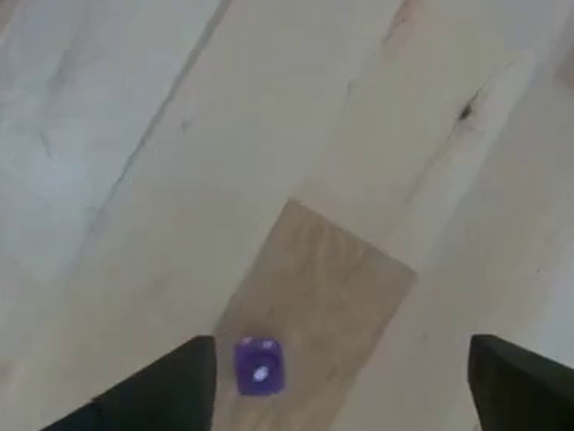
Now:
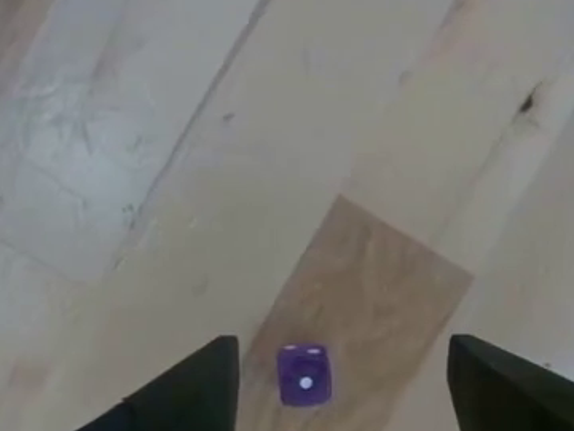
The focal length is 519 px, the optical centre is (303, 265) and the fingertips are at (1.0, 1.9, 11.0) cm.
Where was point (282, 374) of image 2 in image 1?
[238, 366]
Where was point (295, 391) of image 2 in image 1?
[251, 382]
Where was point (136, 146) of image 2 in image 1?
[96, 150]
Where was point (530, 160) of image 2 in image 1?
[469, 164]
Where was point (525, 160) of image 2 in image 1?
[464, 164]
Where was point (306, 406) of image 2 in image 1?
[262, 396]
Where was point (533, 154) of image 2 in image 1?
[472, 158]
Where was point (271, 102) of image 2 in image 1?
[226, 111]
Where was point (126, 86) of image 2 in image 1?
[86, 94]
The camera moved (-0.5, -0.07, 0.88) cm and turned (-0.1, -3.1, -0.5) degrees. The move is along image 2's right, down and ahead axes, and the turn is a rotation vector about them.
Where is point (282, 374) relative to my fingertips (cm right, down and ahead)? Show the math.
Same point in image 1: (238, 366)
Lens distortion: small
With the camera's turn undone = (238, 366) rotated by (0.1, 3.1, 0.5) degrees = (266, 364)
Parallax in x = 266 − 282 = -16 px
Pixels from centre = 266 − 303 = -37 px
Depth = (focal length × move right − pixels from centre × move ahead) ÷ parallax = (519 × (-0.5) − (-37) × 0.88) ÷ (-16) = (-259.5 − (-32.56)) ÷ (-16) = -226.94 ÷ (-16) = 14.2 cm
Right of the camera = (x − centre x) × depth ÷ focal length = (282 − 303) × 14.2 ÷ 519 = -0.6 cm
Down from the camera = (y − centre y) × depth ÷ focal length = (374 − 265) × 14.2 ÷ 519 = 3.0 cm
From the fingertips = (right, down, depth) − fingertips = (-0.6, 3.0, 14.2) − (1.0, 1.9, 11.0) = (-1.6, 1.1, 3.2) cm
Would closing now pinch that exact spot? no
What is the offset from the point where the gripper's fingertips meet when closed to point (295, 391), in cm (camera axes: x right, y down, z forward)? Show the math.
Same point in image 1: (251, 382)
Lens distortion: small
With the camera's turn undone = (251, 382) rotated by (0.1, 3.1, 0.5) degrees = (278, 380)
Parallax in x = 278 − 295 = -17 px
Pixels from centre = 278 − 303 = -25 px
Depth = (focal length × move right − pixels from centre × move ahead) ÷ parallax = (519 × (-0.5) − (-25) × 0.88) ÷ (-17) = (-259.5 − (-22)) ÷ (-17) = -237.5 ÷ (-17) = 14.0 cm
Right of the camera = (x − centre x) × depth ÷ focal length = (295 − 303) × 14.0 ÷ 519 = -0.2 cm
Down from the camera = (y − centre y) × depth ÷ focal length = (391 − 265) × 14.0 ÷ 519 = 3.4 cm
From the fingertips = (right, down, depth) − fingertips = (-0.2, 3.4, 14.0) − (1.0, 1.9, 11.0) = (-1.2, 1.5, 3.0) cm
Would closing now pinch that exact spot? no
